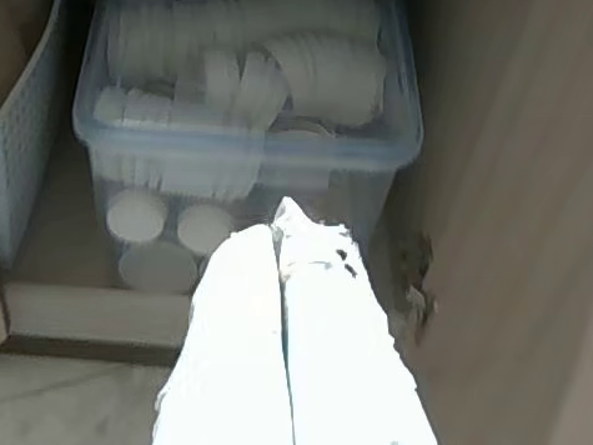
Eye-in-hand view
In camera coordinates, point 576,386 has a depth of 48.7 centimetres.
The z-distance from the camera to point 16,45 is 75.3 centimetres.
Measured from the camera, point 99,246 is 85.1 centimetres away.
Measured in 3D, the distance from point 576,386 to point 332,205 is 30.4 centimetres.
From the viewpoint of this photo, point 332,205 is 73.6 centimetres away.
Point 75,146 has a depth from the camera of 94.3 centimetres.
